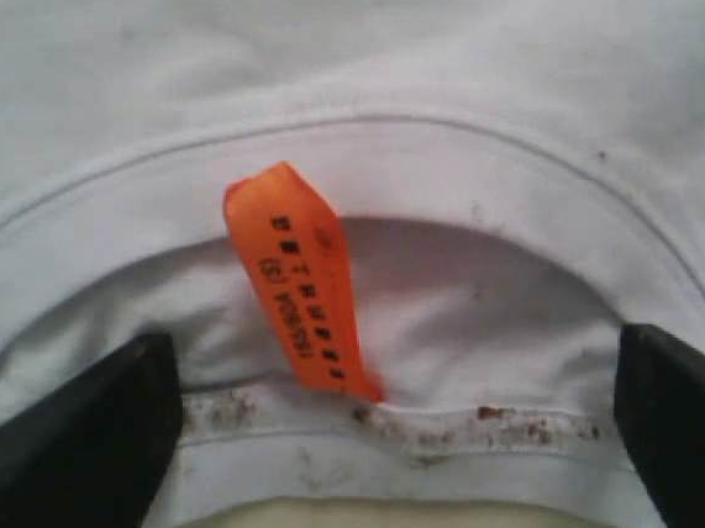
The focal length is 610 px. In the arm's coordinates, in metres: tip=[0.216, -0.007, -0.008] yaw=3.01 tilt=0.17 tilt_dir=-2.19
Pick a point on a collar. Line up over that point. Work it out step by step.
Collar: pixel (403, 165)
Going straight down, the gripper lands at: (396, 373)
Error right in the image ≈ 0.001 m
Error up in the image ≈ 0.041 m
Image right, in the arm's axes = (cos(yaw), sin(yaw)) = (cos(3.01), sin(3.01)) = (-0.991, 0.131)
Image up, in the arm's axes = (-sin(yaw), cos(yaw)) = (-0.131, -0.991)
Move = error right * image right + error up * image up = 0.001 * (-0.991, 0.131) + 0.041 * (-0.131, -0.991) = (-0.006, -0.041) m
Goal = tip + move = (0.216, -0.007) + (-0.006, -0.041) = (0.210, -0.048) m
Distance to move = sqrt((-0.006)^2 + (-0.041)^2) = 0.041 m
Lined up before the move (within 0.02 m)? 0.041 >= 0.02, so no
